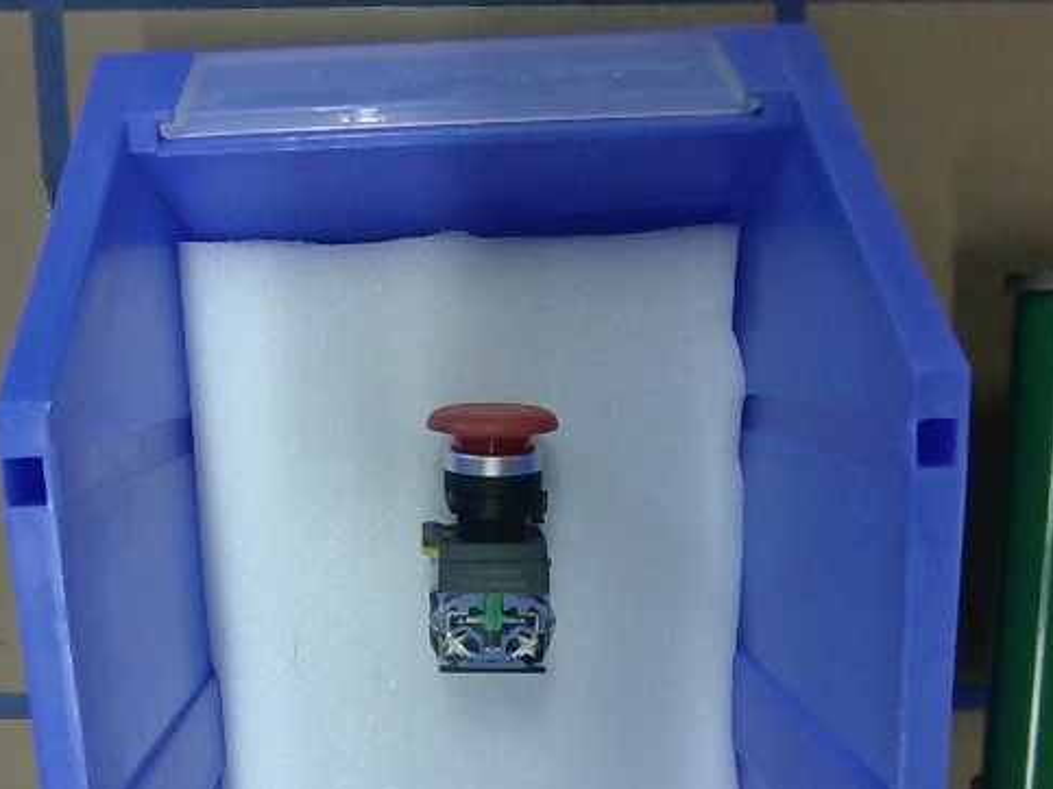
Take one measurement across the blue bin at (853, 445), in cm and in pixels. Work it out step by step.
True size ≈ 20.0 cm
Edge pixels: (12, 550), (958, 531)
Size in the image = sqrt((958 - 12)^2 + (550 - 531)^2) = 946 px
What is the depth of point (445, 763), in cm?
33.6
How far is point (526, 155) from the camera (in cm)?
27.3
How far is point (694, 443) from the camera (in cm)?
31.8
